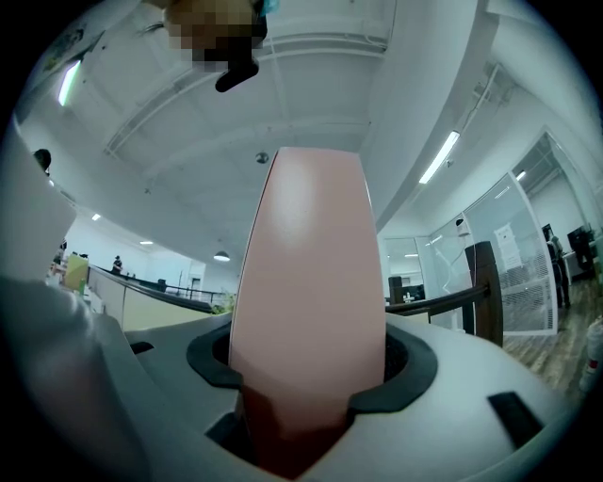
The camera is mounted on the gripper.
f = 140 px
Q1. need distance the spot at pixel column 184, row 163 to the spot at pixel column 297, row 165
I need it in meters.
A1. 3.83 m

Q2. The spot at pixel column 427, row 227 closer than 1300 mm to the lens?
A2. No

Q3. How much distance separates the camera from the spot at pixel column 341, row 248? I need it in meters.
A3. 0.07 m

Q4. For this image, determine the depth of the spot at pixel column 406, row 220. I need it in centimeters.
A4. 316 cm

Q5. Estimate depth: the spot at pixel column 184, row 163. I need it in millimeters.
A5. 2298 mm

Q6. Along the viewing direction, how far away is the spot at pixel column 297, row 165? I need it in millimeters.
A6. 95 mm

